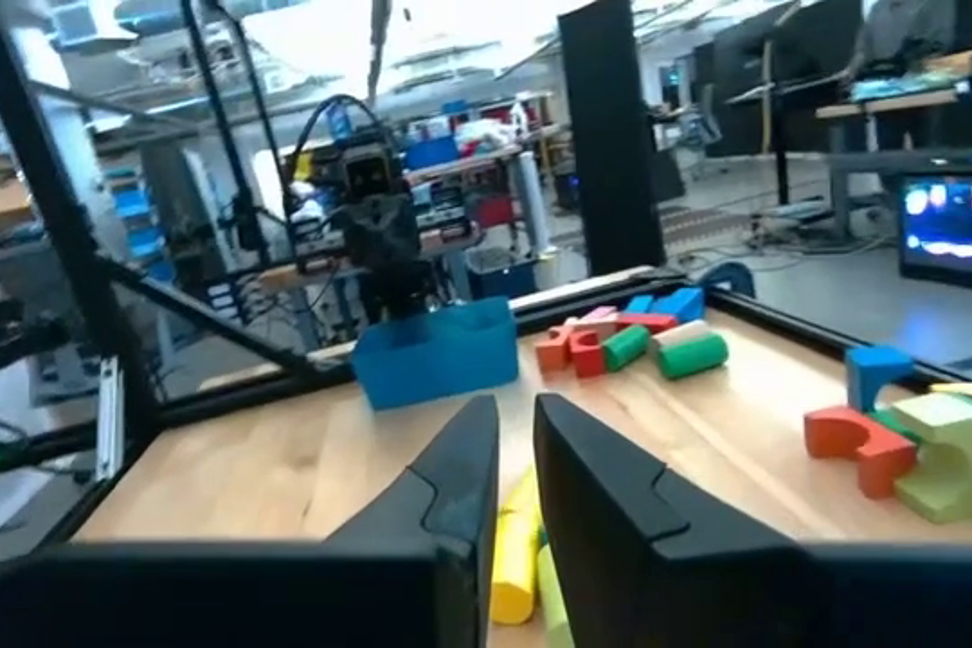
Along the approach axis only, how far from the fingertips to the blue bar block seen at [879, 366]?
244 millimetres
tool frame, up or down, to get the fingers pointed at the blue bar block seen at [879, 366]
down
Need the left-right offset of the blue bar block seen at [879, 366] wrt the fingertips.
261 millimetres right
